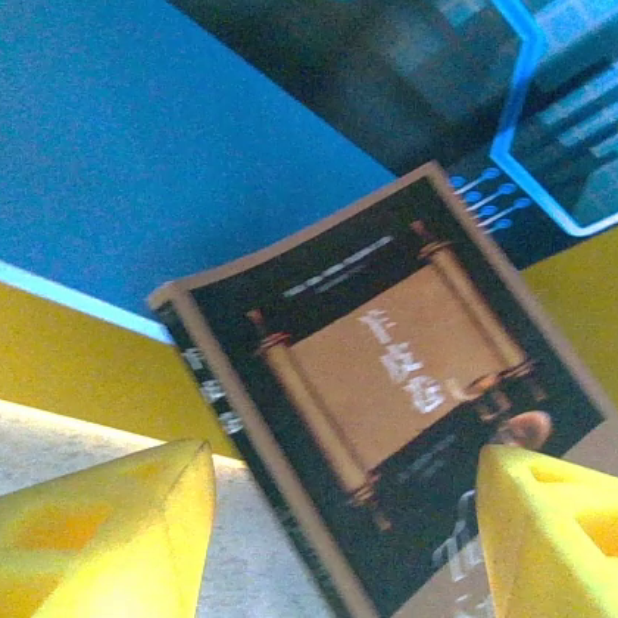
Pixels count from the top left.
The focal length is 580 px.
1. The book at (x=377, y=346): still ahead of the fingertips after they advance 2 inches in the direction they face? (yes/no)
yes
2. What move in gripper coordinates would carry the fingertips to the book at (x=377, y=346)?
Shift 14 millimeters to the right, 71 millimeters down and 137 millimeters forward.
